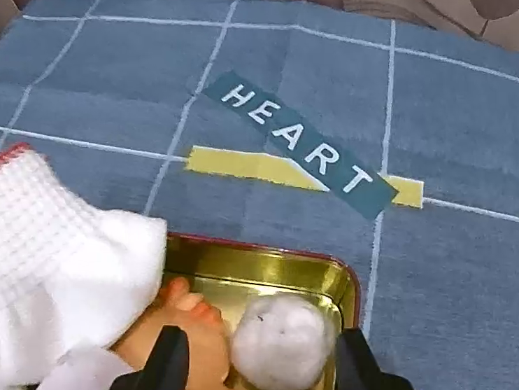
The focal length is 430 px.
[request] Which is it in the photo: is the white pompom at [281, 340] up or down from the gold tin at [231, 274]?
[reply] Down.
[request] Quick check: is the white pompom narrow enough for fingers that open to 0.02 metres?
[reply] No.
